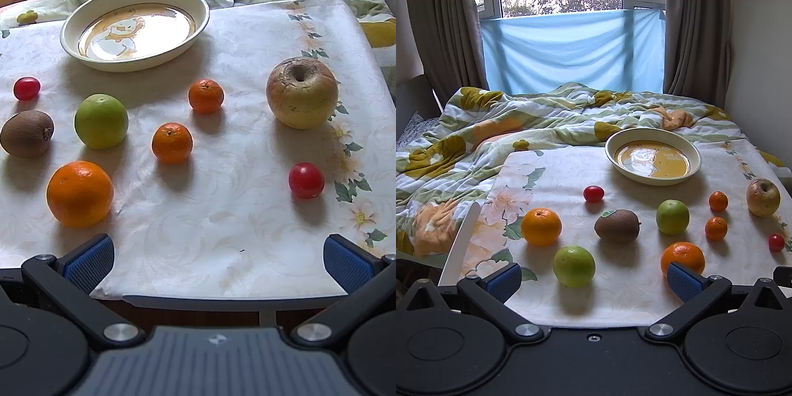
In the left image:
The image puts pixel 59,73 at a depth of 14.4 inches.
The image puts pixel 336,180 at a depth of 11.2 inches.
The image puts pixel 65,30 at a depth of 14.3 inches.
The image puts pixel 210,122 at a depth of 12.6 inches.
The image puts pixel 168,0 at a depth of 16.3 inches.
The image puts the bowl seen at 135,27 at a depth of 15.6 inches.
Looking through the camera, pixel 126,273 is about 9.9 inches away.
The segment joining pixel 59,73 and the bowl seen at 135,27 has a length of 4.8 inches.
